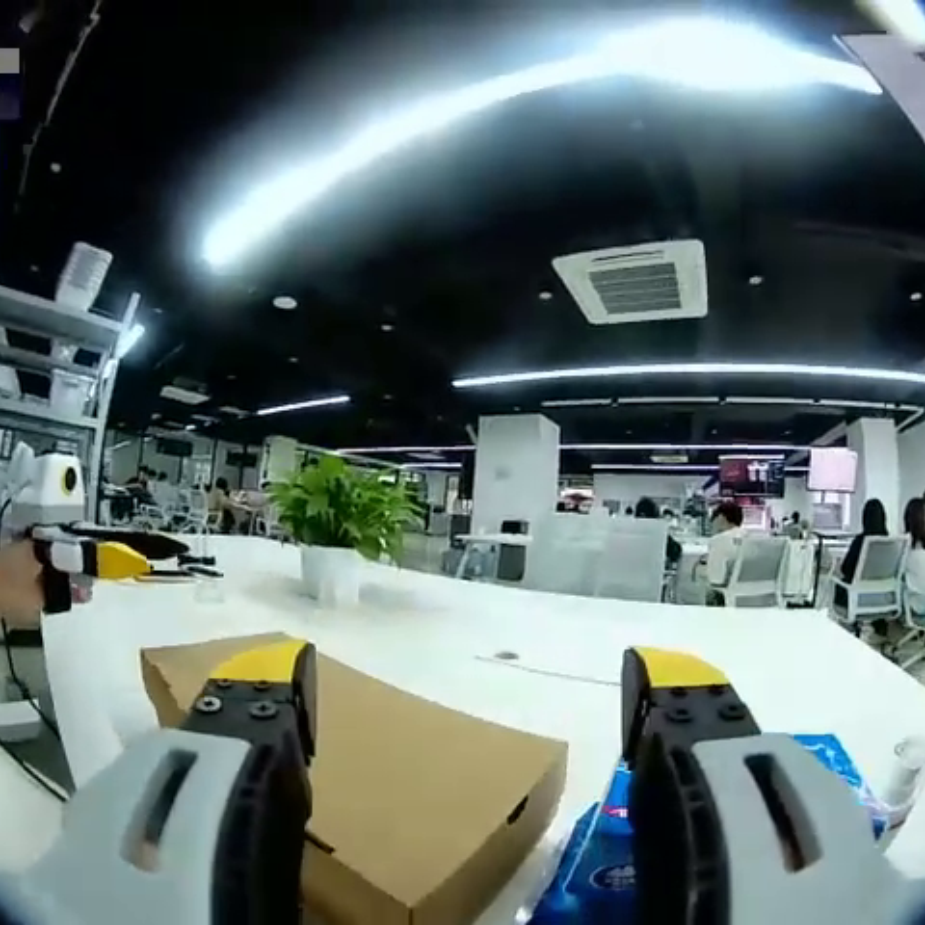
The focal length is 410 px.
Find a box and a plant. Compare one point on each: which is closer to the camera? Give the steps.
Box: at (434, 798), depth ≈ 14.7 cm
Plant: at (332, 505), depth ≈ 83.3 cm
Depths: 14.7 < 83.3
Closer to the camera: box
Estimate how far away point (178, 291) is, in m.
2.680
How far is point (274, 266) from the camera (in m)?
2.543
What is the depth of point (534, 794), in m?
0.163
